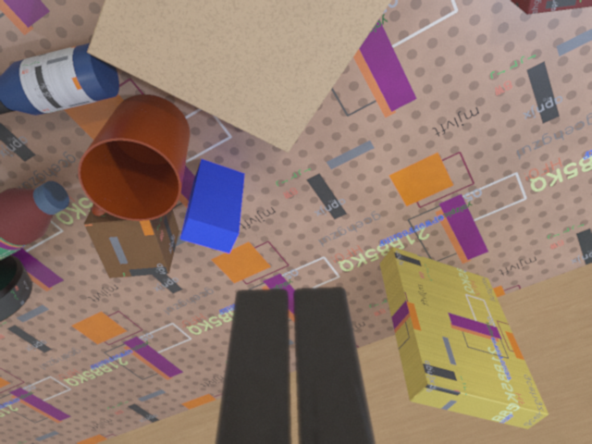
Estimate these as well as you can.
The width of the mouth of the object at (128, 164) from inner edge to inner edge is 7.7 centimetres.
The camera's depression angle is 50 deg.
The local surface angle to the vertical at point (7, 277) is 0 deg.
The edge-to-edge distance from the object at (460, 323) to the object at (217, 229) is 18.9 centimetres.
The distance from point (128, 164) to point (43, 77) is 10.7 centimetres.
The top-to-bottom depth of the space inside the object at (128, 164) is 7.9 centimetres.
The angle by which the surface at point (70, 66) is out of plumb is 50 deg.
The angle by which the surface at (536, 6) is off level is 0 deg.
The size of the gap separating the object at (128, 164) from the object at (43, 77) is 1.2 centimetres.
